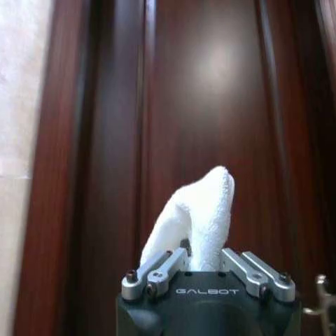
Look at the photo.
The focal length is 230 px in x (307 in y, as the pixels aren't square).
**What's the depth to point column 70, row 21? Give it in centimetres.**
It's 57.9 centimetres away.

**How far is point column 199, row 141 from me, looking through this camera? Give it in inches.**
Looks like 26.3 inches.

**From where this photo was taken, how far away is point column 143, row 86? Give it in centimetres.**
Its depth is about 69.1 centimetres.

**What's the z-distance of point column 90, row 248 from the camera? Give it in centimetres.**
I'd say 56.4 centimetres.

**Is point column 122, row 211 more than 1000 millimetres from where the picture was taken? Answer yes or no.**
No.

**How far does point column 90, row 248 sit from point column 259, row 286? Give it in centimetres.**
I'd say 51.3 centimetres.

